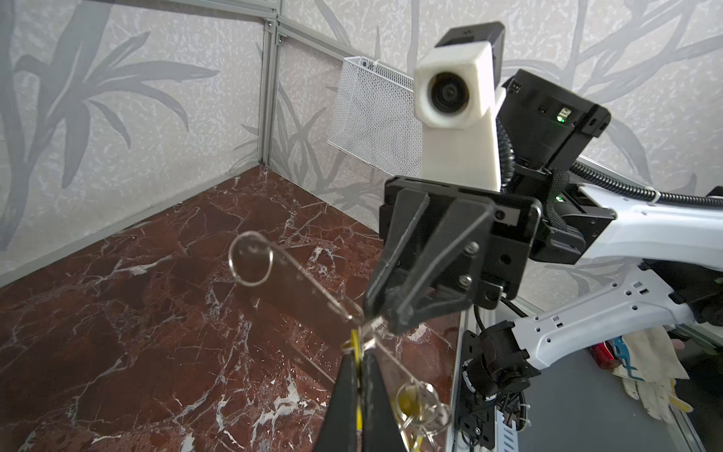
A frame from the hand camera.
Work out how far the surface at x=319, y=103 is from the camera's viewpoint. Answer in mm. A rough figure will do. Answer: 711mm.
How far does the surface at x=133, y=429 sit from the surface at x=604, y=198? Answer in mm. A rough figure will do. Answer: 590mm.
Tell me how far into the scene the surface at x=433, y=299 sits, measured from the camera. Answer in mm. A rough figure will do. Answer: 146mm.
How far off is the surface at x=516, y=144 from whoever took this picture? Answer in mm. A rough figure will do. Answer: 194mm.
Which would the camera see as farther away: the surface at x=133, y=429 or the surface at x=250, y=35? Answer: The surface at x=250, y=35.
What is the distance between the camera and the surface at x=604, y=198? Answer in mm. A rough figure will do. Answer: 239mm.
